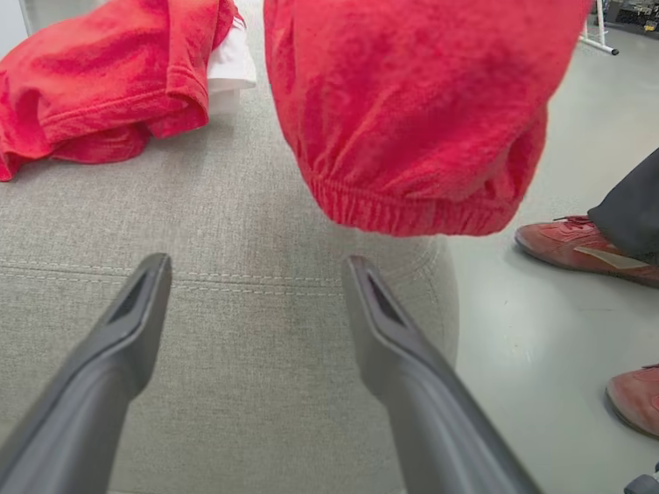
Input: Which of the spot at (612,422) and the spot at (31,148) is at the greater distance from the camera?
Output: the spot at (612,422)
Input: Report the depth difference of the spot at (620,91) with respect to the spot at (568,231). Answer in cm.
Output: 99.4 centimetres
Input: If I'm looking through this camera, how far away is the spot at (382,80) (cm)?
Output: 12.8 centimetres
